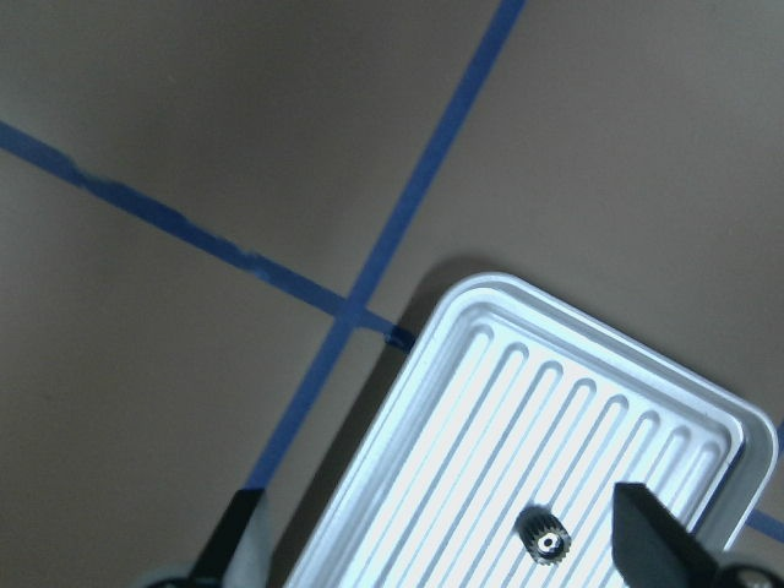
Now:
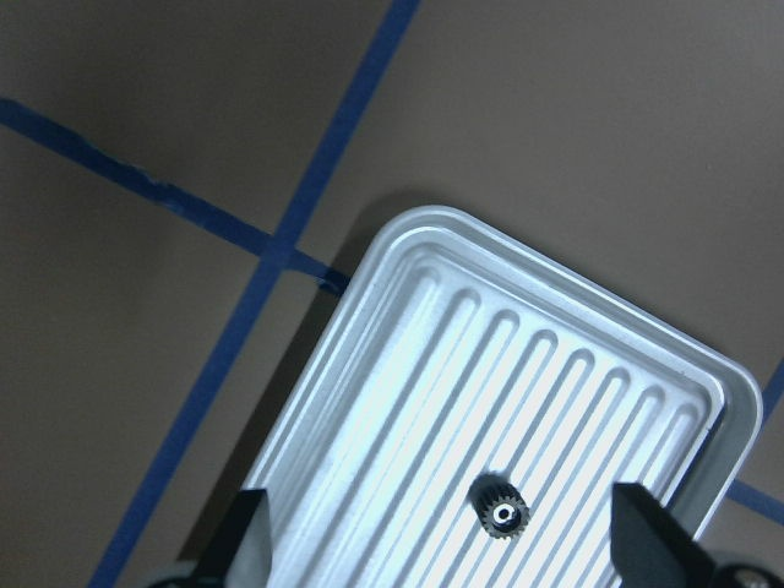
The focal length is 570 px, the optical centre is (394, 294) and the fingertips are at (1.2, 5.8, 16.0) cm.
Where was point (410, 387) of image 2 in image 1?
[465, 430]
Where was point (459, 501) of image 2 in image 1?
[506, 531]
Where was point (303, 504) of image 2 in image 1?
[369, 534]
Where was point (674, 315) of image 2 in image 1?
[700, 364]
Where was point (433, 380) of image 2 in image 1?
[485, 423]
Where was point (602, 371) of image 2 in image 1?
[635, 414]
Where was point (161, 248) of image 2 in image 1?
[250, 310]
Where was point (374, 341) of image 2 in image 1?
[434, 389]
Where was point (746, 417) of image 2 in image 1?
[763, 453]
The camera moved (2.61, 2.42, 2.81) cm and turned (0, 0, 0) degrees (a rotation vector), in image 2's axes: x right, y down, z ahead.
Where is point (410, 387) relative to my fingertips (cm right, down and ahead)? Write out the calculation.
In image 1: (465, 430)
Lens distortion: small
Corrected for the turn = (465, 430) rotated by (0, 0, 0) degrees = (465, 430)
Disparity in x = 465 - 410 = 55 px
Pixels from centre = 465 - 394 = 71 px
Depth = (focal length * move right - pixels from centre * move ahead) / disparity = (570 * 2.61 - 71 * 2.81) / 55 = (1487.7 - 199.51) / 55 = 1288.19 / 55 = 23.4 cm
Right of the camera = (x - centre x) * depth / focal length = (410 - 394) * 23.4 / 570 = 0.7 cm
Down from the camera = (y - centre y) * depth / focal length = (387 - 294) * 23.4 / 570 = 3.8 cm
Offset = (right, down, depth) - fingertips = (0.7, 3.8, 23.4) - (1.2, 5.8, 16.0) = (-0.5, -2.0, 7.4) cm
Between the fingers? no
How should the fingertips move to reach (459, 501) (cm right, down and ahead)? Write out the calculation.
In image 1: (506, 531)
Lens distortion: small
Corrected for the turn = (506, 531) rotated by (0, 0, 0) degrees = (506, 531)
Disparity in x = 506 - 459 = 47 px
Pixels from centre = 506 - 394 = 112 px
Depth = (focal length * move right - pixels from centre * move ahead) / disparity = (570 * 2.61 - 112 * 2.81) / 47 = (1487.7 - 314.72) / 47 = 1172.98 / 47 = 25.0 cm
Right of the camera = (x - centre x) * depth / focal length = (459 - 394) * 25.0 / 570 = 2.9 cm
Down from the camera = (y - centre y) * depth / focal length = (501 - 294) * 25.0 / 570 = 9.1 cm
Offset = (right, down, depth) - fingertips = (2.9, 9.1, 25.0) - (1.2, 5.8, 16.0) = (1.7, 3.3, 9.0) cm
Between the fingers? no
